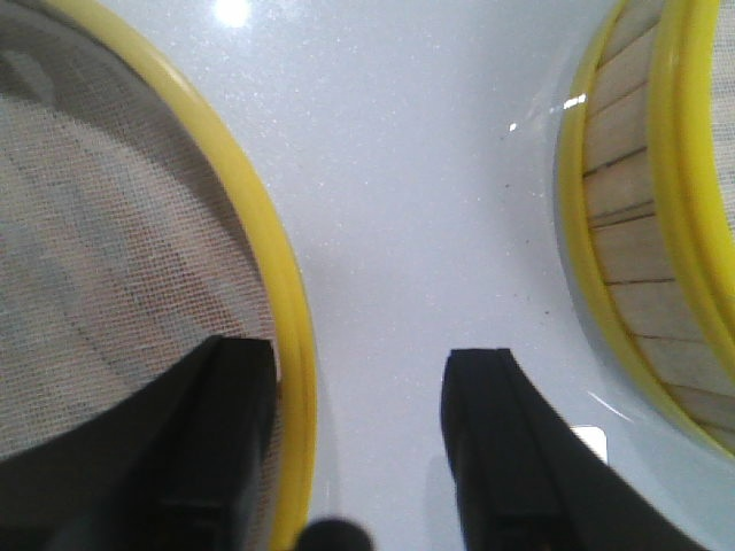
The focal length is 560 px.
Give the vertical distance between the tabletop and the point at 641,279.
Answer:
Approx. 3.7 cm.
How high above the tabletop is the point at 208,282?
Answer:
Approx. 3.2 cm.
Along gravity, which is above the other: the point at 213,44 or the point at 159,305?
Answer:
The point at 159,305.
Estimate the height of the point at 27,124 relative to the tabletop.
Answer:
Approx. 3.0 cm.
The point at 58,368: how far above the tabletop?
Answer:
Approx. 3.0 cm.
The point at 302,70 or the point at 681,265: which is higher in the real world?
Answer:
The point at 681,265.
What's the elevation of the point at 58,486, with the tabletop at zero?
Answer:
Approx. 11.7 cm.
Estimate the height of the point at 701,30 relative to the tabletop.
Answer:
Approx. 6.6 cm.
